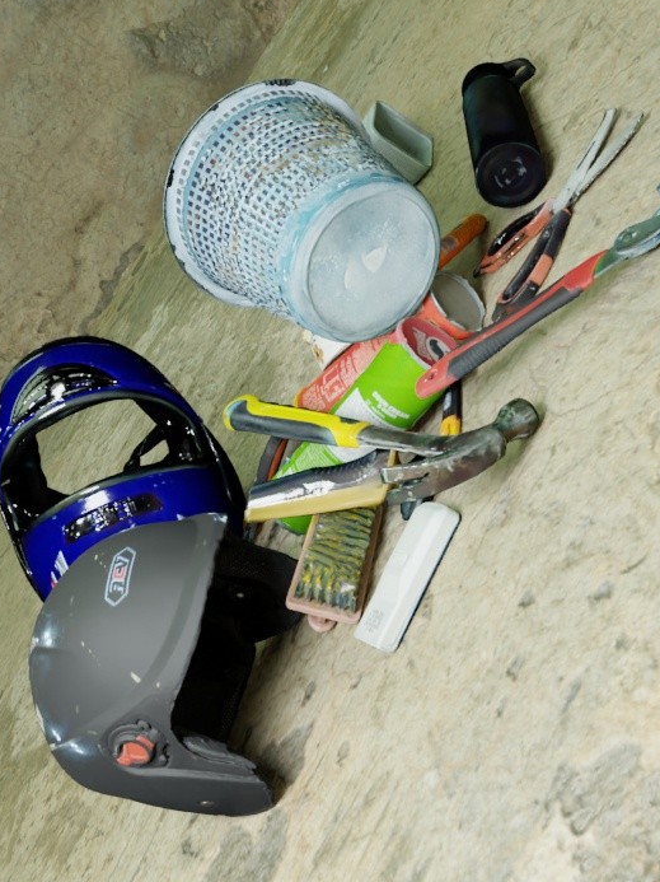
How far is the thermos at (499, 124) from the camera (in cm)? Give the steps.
Edge pixels: (495, 62), (513, 208)
Physical span across the view ≈ 15.0 cm
Apparent span = √((513 - 495)² + (208 - 62)²) = 147 px
Focal length ≈ 1170 px
Depth = focal length · physical span / apparent span = 1170 · 15.0 / 147 = 119.4 cm
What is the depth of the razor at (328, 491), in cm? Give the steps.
Edge pixels: (247, 503), (390, 482)
Physical span across the view ≈ 12.1 cm
Apparent span = √((390 - 247)² + (503 - 482)²) = 145 px
Depth = focal length · physical span / apparent span = 1170 · 12.1 / 145 = 97.6 cm
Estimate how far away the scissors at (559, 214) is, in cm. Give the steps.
Edge pixels: (618, 110), (490, 319)
Physical span across the view ≈ 22.0 cm
Apparent span = √((618 - 490)² + (319 - 110)²) = 245 px
Depth = focal length · physical span / apparent span = 1170 · 22.0 / 245 = 105.1 cm
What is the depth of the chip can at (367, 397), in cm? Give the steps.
Edge pixels: (277, 475), (453, 339)
Physical span across the view ≈ 20.4 cm
Apparent span = √((453 - 277)² + (475 - 339)²) = 222 px
Depth = focal length · physical span / apparent span = 1170 · 20.4 / 222 = 107.5 cm
